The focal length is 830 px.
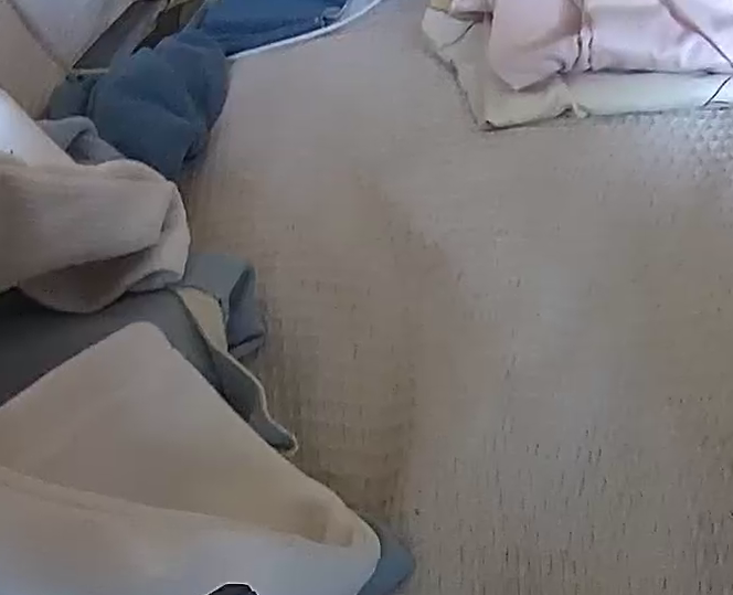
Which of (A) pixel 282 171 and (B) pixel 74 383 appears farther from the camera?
(A) pixel 282 171

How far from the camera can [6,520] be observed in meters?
0.190

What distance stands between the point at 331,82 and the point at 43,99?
0.225 metres

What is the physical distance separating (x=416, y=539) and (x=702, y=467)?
102 millimetres

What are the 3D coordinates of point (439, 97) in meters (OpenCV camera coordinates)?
(0.041, -0.120, 0.487)

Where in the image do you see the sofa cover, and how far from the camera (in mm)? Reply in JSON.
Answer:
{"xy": [608, 343], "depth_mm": 317}

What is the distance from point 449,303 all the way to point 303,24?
1.220ft

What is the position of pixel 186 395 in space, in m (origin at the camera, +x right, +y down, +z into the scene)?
(-0.064, 0.033, 0.284)

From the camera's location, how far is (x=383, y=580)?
256mm

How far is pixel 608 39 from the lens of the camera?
17.17 inches

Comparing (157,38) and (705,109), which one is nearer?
(705,109)

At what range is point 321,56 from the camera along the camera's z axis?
0.580m

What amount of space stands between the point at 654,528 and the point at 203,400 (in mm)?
159

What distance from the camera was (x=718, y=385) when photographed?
0.290 m

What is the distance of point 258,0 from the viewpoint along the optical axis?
67.1 cm

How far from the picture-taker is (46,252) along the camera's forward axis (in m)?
0.319

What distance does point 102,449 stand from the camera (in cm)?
26.2

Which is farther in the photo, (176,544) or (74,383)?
(74,383)
